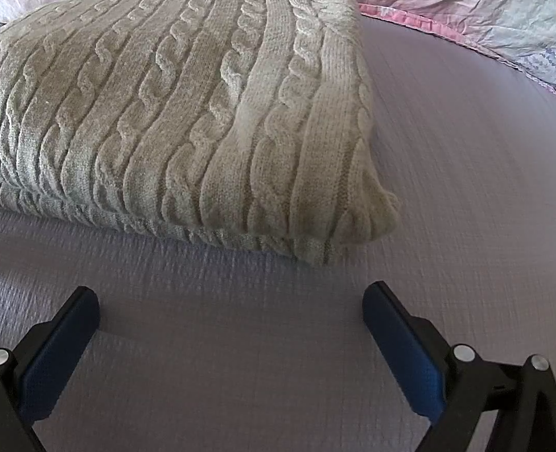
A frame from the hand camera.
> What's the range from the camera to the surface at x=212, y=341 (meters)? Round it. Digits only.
0.10
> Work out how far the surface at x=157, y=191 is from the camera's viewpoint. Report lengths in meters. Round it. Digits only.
0.08
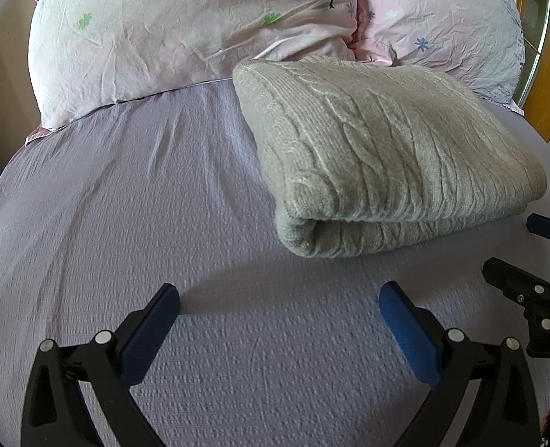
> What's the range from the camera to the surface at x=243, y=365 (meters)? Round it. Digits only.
0.09
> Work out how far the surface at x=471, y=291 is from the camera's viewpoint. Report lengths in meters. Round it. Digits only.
0.10
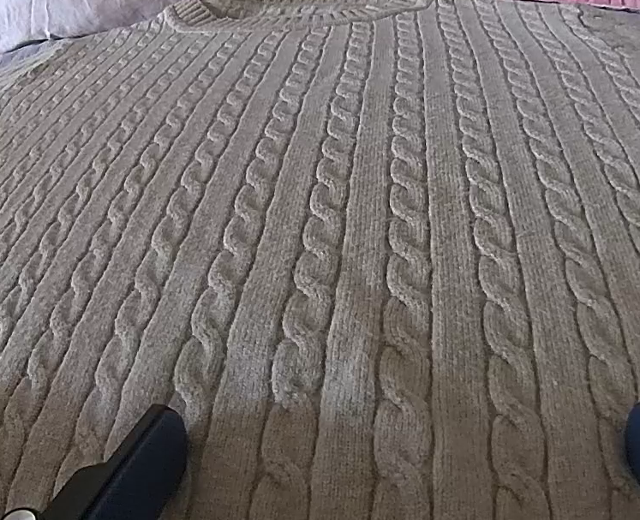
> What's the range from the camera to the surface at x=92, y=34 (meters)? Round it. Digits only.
0.42
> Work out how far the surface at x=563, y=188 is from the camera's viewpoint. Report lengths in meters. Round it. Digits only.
0.17
